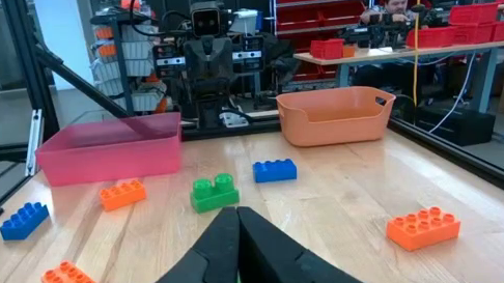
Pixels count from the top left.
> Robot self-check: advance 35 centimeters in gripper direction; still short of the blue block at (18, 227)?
no
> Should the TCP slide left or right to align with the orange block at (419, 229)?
right
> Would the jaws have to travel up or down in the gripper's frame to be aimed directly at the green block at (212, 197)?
down
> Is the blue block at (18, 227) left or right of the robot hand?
left
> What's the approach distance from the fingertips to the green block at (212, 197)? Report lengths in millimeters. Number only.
307
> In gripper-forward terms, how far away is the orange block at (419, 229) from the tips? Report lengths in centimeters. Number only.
19.5
